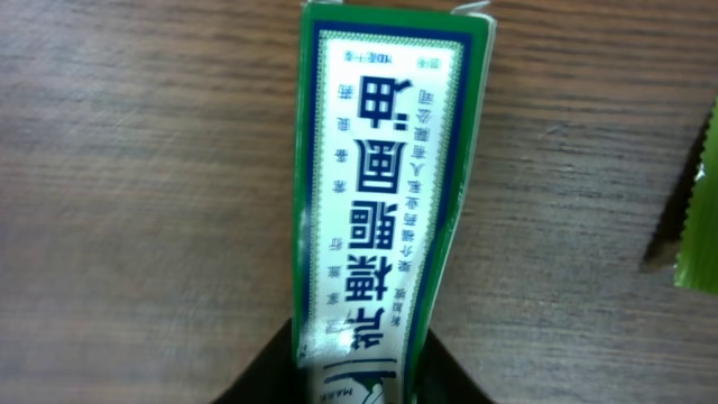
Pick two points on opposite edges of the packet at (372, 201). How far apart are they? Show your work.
True size: about 3.3 cm
Edge pixels: (294, 197), (460, 206)
Apparent size = sqrt((460 - 294)^2 + (206 - 197)^2) = 166 px
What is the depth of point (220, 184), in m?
0.093
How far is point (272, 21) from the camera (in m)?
0.085
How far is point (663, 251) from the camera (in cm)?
10.3
